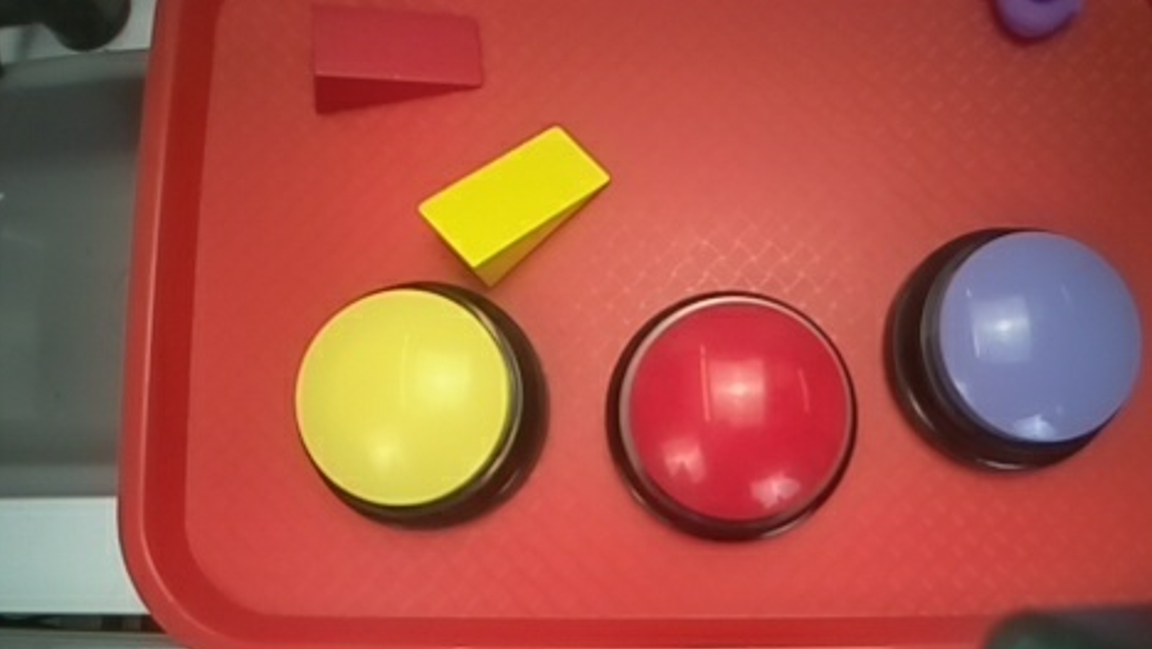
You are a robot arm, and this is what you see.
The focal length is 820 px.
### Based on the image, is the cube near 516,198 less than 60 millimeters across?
yep

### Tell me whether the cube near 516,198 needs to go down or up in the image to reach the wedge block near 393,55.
up

